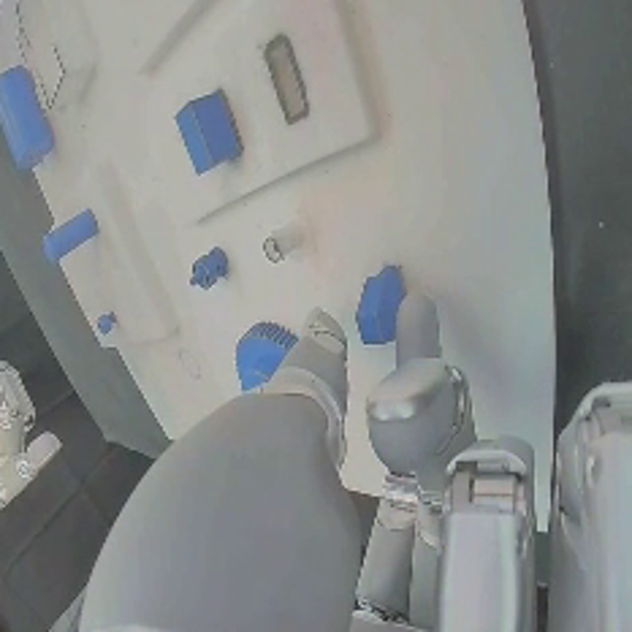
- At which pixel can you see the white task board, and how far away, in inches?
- (x=381, y=161), 5.0 inches
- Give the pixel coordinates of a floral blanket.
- Floral blanket not visible.
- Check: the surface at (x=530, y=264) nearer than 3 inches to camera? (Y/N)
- N.
